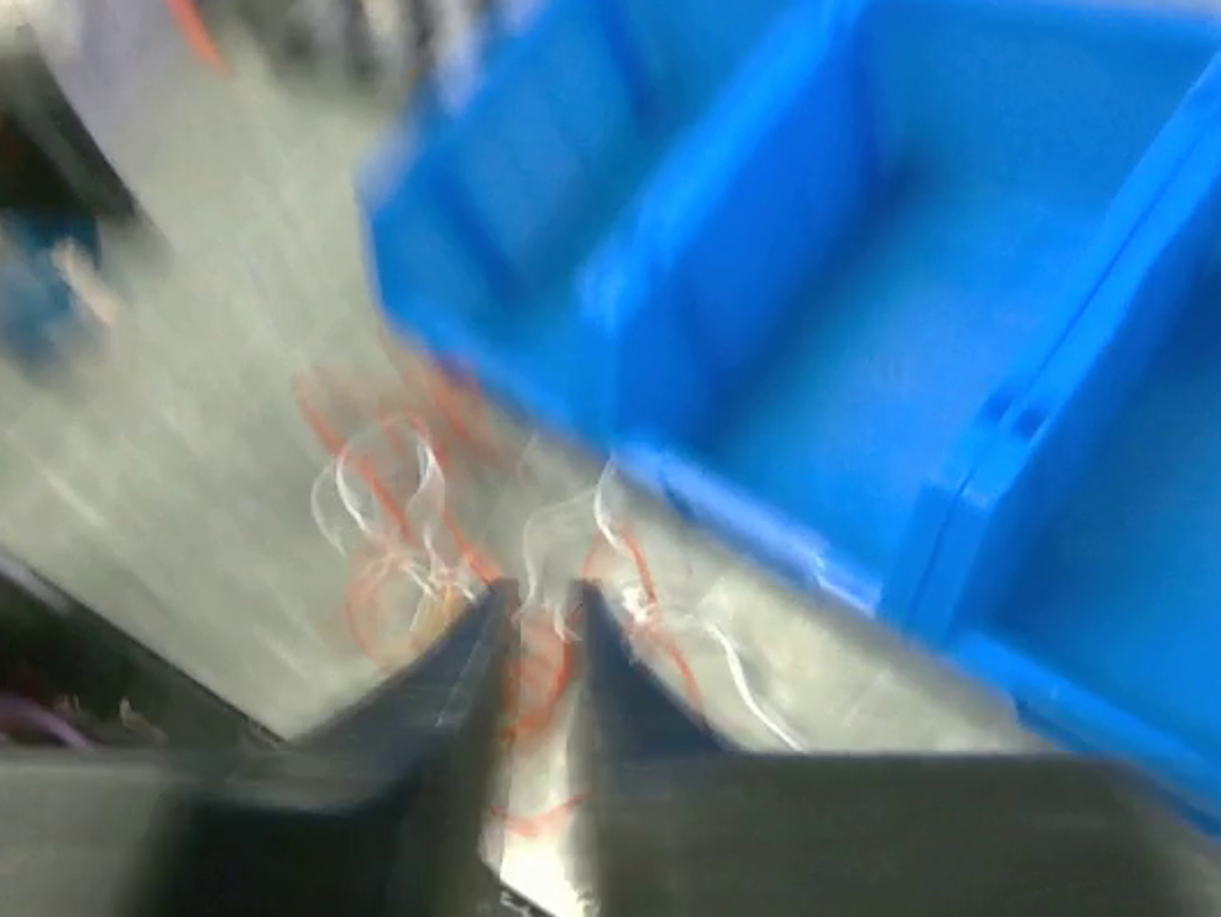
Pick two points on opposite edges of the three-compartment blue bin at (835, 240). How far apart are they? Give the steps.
Real size ≈ 24.1 cm
Edges: (791, 577), (1130, 9)
Size in the image = sqrt((1130 - 791)^2 + (577 - 9)^2) = 661 px
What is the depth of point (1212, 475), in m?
0.350
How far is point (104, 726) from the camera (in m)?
0.486
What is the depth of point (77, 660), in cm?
50.7
